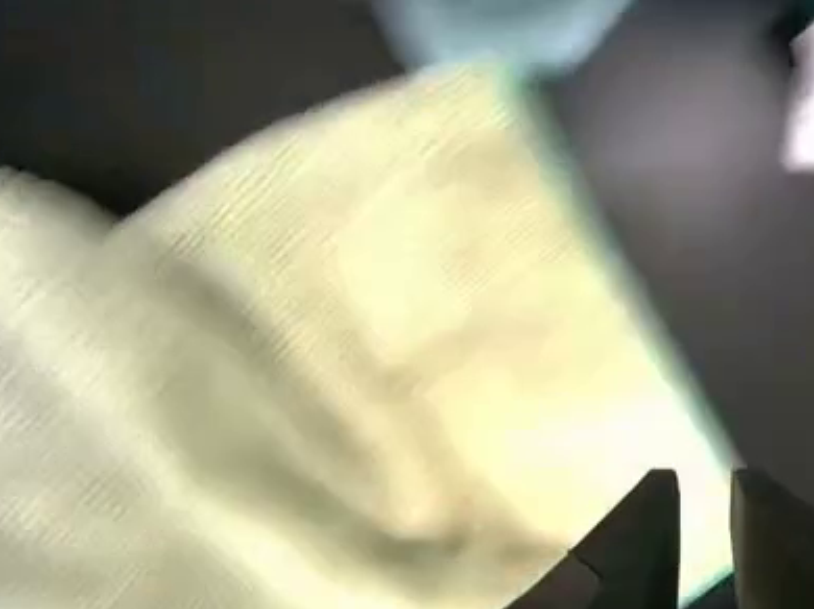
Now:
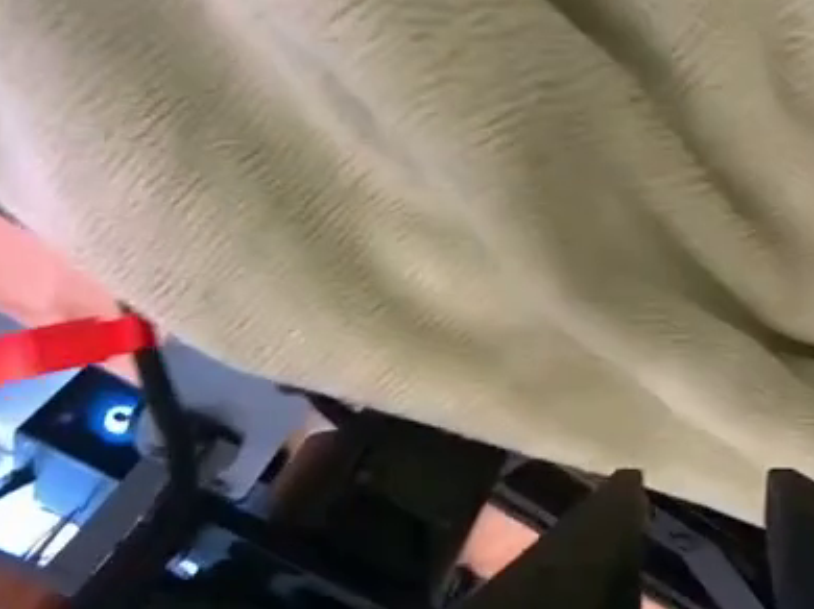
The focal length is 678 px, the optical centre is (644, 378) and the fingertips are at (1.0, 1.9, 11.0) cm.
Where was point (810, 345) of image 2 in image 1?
[397, 541]
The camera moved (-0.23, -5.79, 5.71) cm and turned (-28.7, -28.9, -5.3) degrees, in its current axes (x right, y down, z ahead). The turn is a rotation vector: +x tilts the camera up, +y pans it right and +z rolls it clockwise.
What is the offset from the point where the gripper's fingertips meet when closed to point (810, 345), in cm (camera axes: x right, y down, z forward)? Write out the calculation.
Match in image 1: (397, 541)
Lens distortion: small
Without the rotation = (397, 541) rotated by (28.7, 28.9, 5.3) degrees = (759, 181)
Parallax in y = 181 − 345 = -164 px
Pixels from centre = 181 − 378 = -197 px
Depth = (focal length × move down − pixels from centre × move ahead) / parallax = (678 × (-5.79) − (-197) × 5.71) / (-164) = (-3925.62 − (-1124.87)) / (-164) = -2800.75 / (-164) = 17.1 cm
Right of the camera = (x − centre x) × depth / focal length = (810 − 644) × 17.1 / 678 = 4.2 cm
Down from the camera = (y − centre y) × depth / focal length = (345 − 378) × 17.1 / 678 = -0.8 cm
Offset = (right, down, depth) − fingertips = (4.2, -0.8, 17.1) − (1.0, 1.9, 11.0) = (3.2, -2.7, 6.1) cm
Would closing now pinch that exact spot? no
